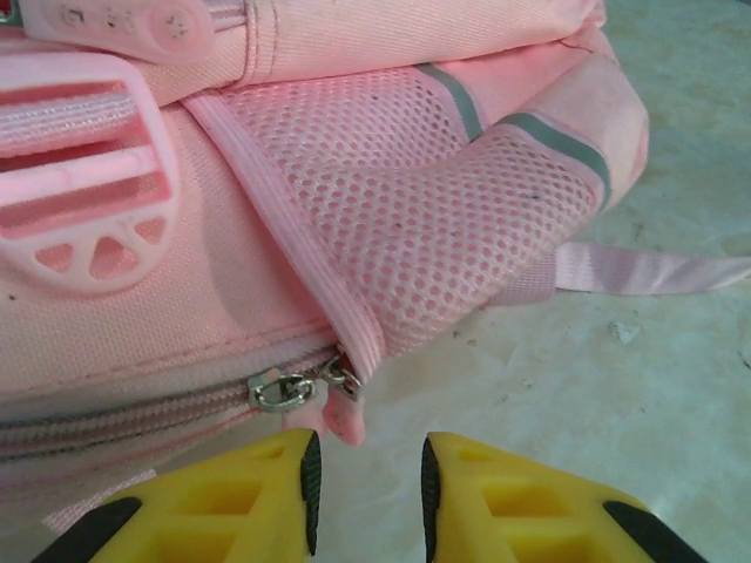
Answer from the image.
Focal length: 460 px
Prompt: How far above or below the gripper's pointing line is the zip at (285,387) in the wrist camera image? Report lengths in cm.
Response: up 0.5

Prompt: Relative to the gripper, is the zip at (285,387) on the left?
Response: yes

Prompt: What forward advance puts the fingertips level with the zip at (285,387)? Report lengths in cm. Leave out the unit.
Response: 1.4

